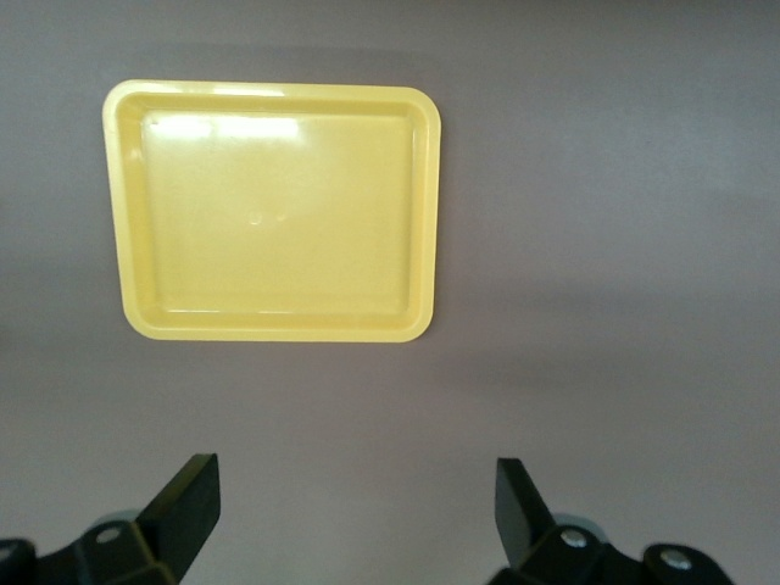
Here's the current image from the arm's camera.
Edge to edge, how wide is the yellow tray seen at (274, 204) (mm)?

331 mm

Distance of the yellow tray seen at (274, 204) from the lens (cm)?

51.3 cm

